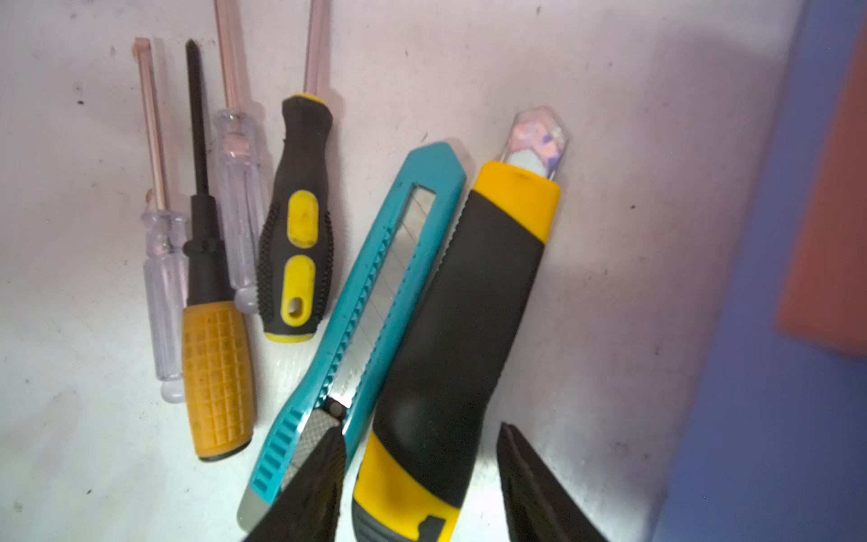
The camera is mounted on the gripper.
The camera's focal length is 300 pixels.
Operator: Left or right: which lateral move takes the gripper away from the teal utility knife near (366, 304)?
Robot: right
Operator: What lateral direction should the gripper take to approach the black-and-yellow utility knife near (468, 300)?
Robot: right
